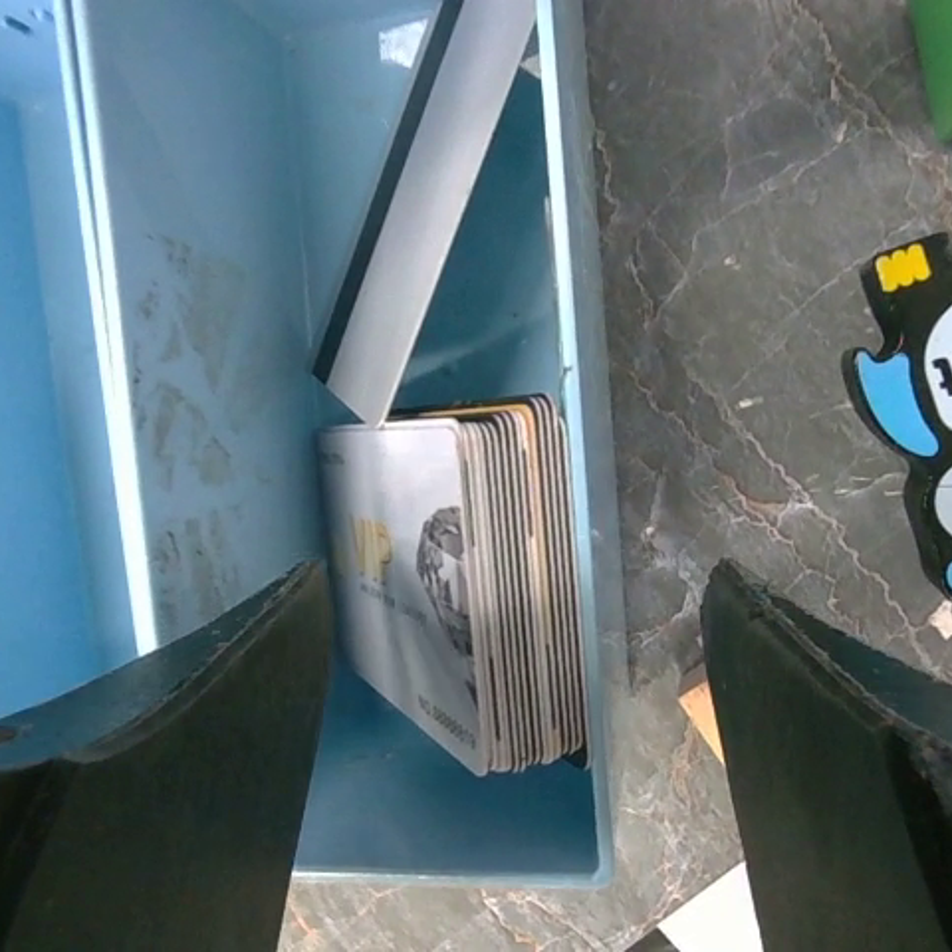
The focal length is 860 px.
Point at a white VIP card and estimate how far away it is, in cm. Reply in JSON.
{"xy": [391, 467], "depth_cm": 15.2}
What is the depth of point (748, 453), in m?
0.19
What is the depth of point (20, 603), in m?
0.21
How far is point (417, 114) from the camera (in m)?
0.18
